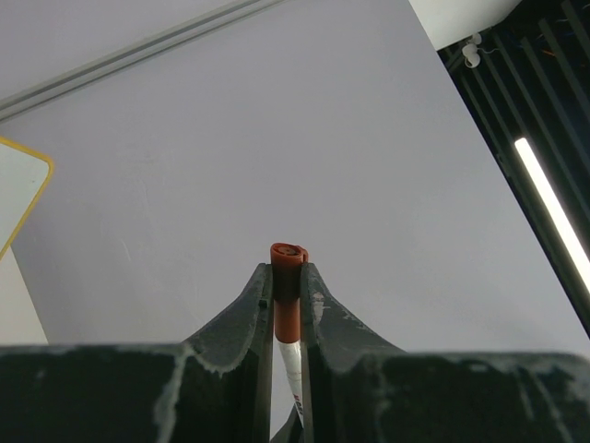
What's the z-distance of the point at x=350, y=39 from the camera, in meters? About 0.843 m
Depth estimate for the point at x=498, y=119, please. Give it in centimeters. About 244.3 cm
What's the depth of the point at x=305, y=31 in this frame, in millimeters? About 842 mm
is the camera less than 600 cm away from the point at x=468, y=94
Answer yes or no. Yes
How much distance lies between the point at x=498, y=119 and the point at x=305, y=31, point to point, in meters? About 2.029 m
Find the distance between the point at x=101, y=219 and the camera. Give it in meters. About 0.791 m
